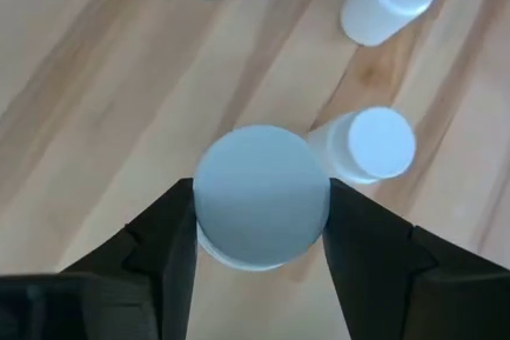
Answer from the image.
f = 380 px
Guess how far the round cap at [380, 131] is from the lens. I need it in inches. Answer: About 7.4 inches
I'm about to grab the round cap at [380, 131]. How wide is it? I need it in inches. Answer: About 1.4 inches
